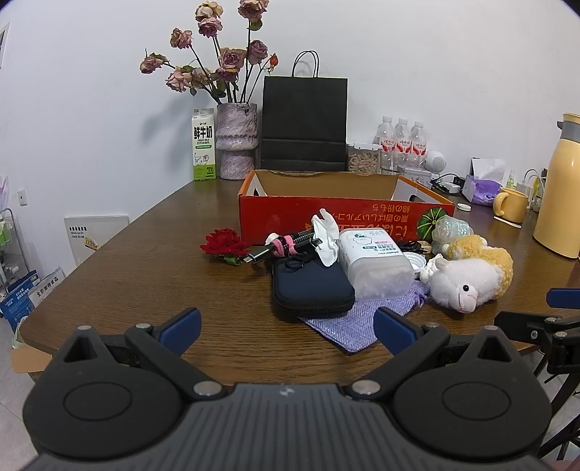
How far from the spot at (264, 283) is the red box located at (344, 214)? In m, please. 0.145 metres
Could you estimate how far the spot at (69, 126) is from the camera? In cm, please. 80.1 centimetres
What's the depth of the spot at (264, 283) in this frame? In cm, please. 29.0 centimetres
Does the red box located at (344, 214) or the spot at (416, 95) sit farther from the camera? the spot at (416, 95)
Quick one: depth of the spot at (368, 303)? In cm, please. 25.3 centimetres
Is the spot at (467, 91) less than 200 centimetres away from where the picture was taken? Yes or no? yes
